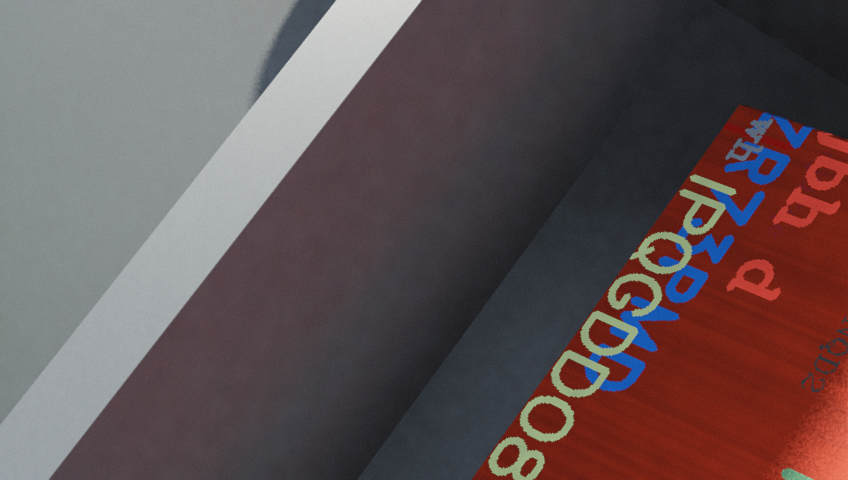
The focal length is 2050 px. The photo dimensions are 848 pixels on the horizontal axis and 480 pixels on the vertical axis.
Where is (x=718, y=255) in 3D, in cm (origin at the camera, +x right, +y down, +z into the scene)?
(5.9, 0.3, 41.0)

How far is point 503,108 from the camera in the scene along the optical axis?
35.0cm

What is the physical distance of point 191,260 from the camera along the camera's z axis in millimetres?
249

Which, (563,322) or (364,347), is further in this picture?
(563,322)

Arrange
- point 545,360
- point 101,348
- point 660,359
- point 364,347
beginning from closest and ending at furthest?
point 101,348 < point 364,347 < point 660,359 < point 545,360

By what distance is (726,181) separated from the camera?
420mm

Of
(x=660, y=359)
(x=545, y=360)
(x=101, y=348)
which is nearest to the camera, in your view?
(x=101, y=348)

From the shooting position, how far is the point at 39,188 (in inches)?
19.05

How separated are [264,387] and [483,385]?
0.156 metres

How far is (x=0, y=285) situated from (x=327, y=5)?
4.06 inches

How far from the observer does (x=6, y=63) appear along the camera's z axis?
1.618 feet

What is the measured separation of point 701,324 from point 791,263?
0.069 ft

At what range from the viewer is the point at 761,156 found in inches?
16.51

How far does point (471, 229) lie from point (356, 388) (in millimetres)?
38

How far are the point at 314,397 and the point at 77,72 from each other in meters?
0.165

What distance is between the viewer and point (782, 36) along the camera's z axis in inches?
19.22

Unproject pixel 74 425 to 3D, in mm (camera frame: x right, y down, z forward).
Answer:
(-41, 22, 243)

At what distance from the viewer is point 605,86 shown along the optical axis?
435mm

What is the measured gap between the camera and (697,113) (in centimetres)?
48.7

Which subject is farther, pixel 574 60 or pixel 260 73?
pixel 260 73

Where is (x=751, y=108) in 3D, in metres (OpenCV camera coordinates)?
(0.068, -0.027, 0.428)

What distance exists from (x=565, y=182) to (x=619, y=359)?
72mm
